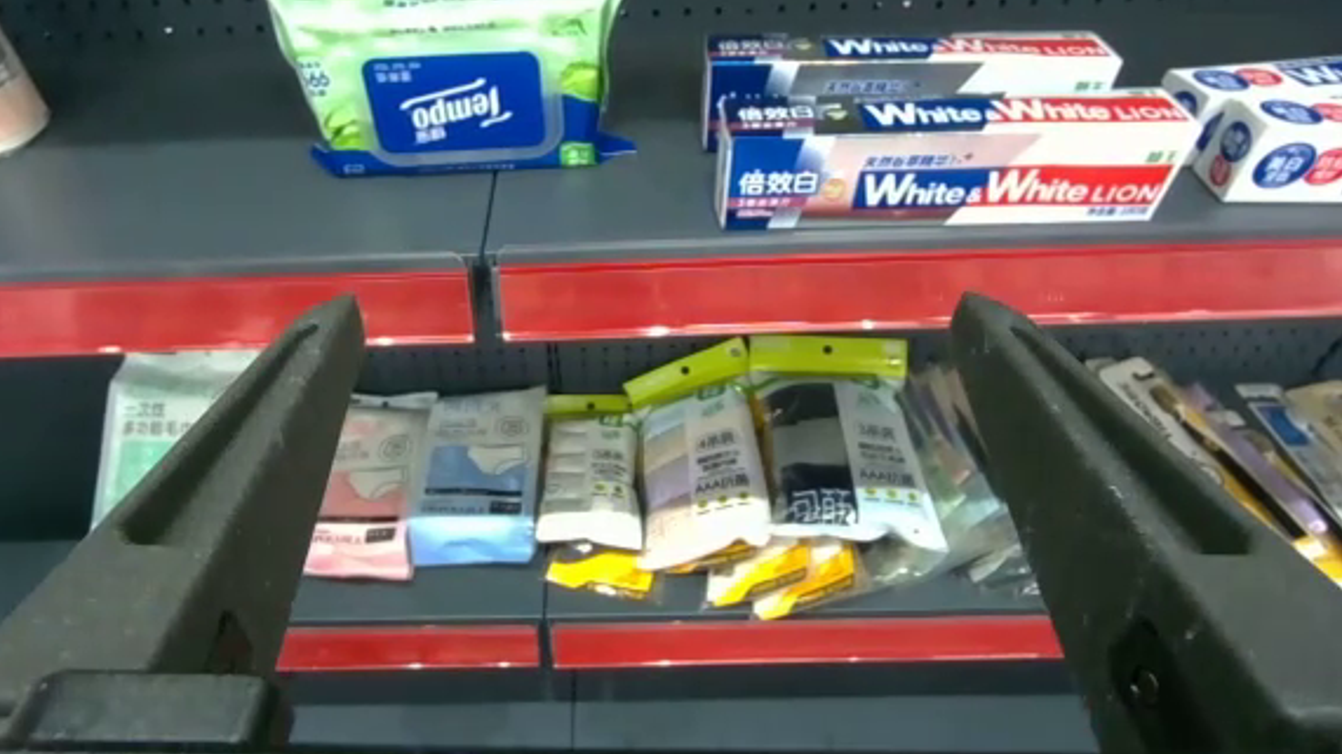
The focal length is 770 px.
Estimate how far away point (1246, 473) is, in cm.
76.1
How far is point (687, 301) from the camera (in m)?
0.385
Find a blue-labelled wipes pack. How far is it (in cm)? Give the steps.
Location: (445, 66)
Edges: (298, 71), (608, 62)
Size in pixels = sqrt((608 - 298)^2 + (71 - 62)^2) = 310 px
Real size: about 16.5 cm
Depth = focal length * real size / size in pixels = 770 * 16.5 / 310 = 41.0 cm
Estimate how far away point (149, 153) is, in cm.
48.8
